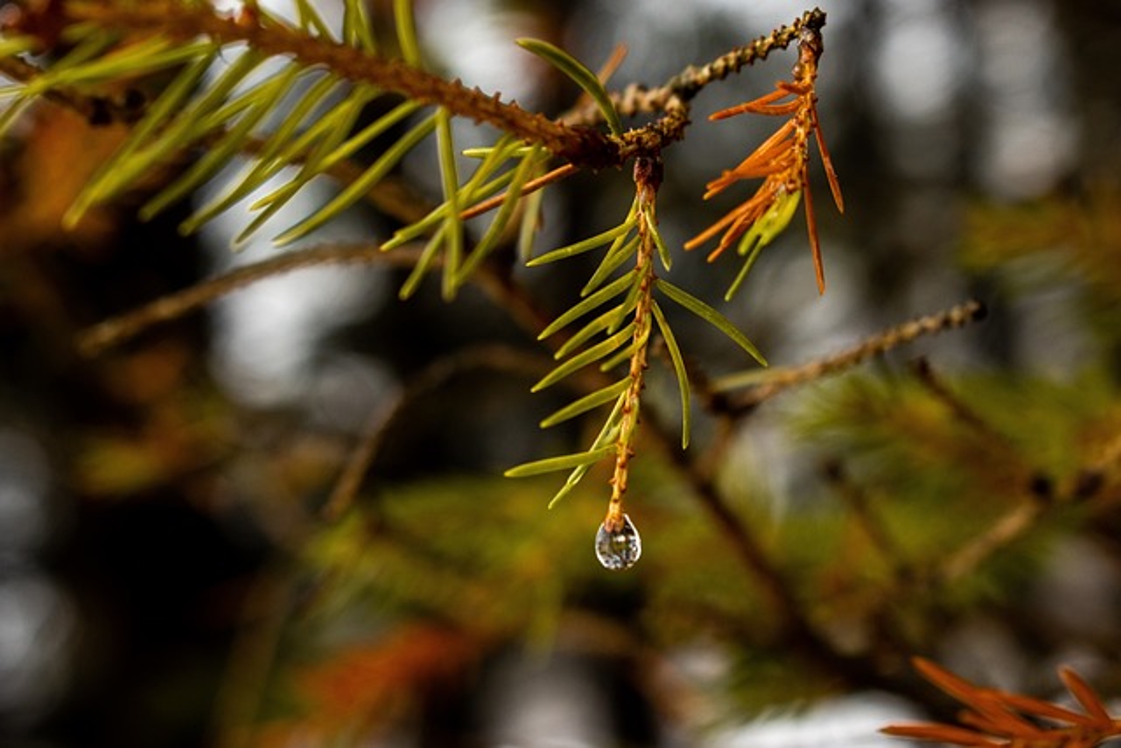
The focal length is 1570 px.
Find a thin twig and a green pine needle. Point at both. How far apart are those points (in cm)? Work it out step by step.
Thin twig: at (839, 359), depth ~ 17.9 cm
Green pine needle: at (578, 77), depth ~ 13.0 cm
Offset in the image plane ~ 3.8 cm
Depth offset = 17.9 - 13.0 = 4.9 cm
Straight-line distance = sqrt(offset in the image plane**2 + depth offset**2) = sqrt(3.8**2 + 4.9**2) = 6.2 cm
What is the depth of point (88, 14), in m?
0.109
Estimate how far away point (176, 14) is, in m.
0.115
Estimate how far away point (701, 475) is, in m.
0.214
